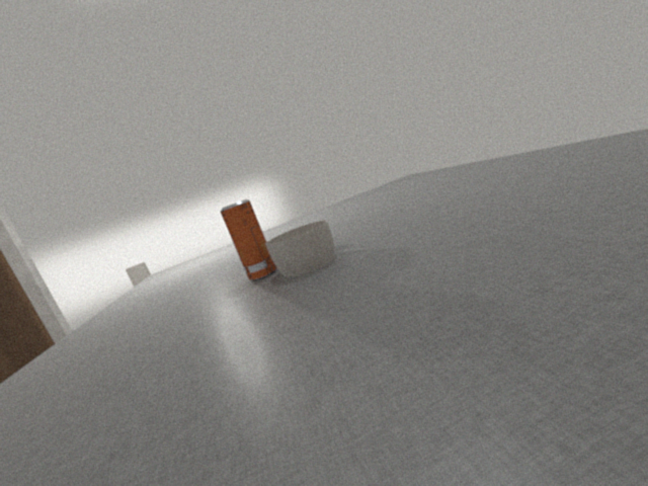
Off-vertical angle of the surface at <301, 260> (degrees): 9
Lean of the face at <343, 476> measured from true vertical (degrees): 90
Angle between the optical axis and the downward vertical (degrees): 79
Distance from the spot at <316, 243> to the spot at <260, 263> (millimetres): 117
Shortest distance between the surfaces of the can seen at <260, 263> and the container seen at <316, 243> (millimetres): 13
